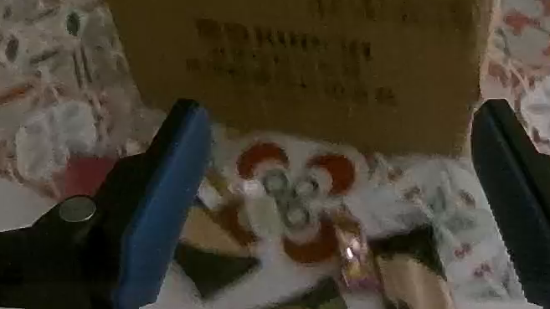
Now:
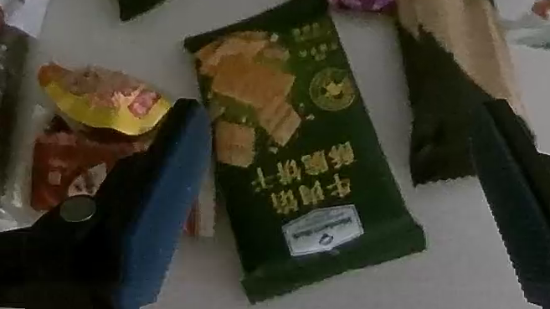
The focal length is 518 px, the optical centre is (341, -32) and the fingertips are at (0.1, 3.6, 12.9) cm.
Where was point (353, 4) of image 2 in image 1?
[354, 286]
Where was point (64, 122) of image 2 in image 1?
out of view
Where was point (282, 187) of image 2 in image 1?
out of view
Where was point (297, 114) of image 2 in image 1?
out of view
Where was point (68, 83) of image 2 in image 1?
out of view
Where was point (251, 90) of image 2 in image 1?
out of view
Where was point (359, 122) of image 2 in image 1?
out of view
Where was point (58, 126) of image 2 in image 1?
out of view
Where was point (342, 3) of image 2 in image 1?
[348, 286]
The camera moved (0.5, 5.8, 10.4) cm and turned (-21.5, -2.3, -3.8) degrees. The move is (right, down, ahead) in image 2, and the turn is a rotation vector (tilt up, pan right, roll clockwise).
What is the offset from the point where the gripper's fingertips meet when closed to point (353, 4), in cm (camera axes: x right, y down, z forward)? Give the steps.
Same point in image 1: (354, 286)
Lens distortion: too large to triangulate
Depth by eye ≈ 17.0 cm
Right of the camera = (x − centre x) × depth / focal length = (353 − 341) × 17.0 / 518 = 0.4 cm
Down from the camera = (y − centre y) × depth / focal length = (4 − (-32)) × 17.0 / 518 = 1.2 cm
From the fingertips = (right, down, depth) − fingertips = (0.4, 1.2, 17.0) − (0.1, 3.6, 12.9) = (0.3, -2.4, 4.1) cm
Between the fingers? no
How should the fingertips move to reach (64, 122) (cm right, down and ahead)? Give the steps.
Same point in image 1: out of view, so can't triangulate
Depth by eye ≈ 13.5 cm
Right of the camera ≈ -8.3 cm
Down from the camera ≈ 4.7 cm
From the fingertips = (right, down, depth) − fingertips = (-8.3, 4.7, 13.5) − (0.1, 3.6, 12.9) = (-8.4, 1.1, 0.6) cm
Between the fingers? no
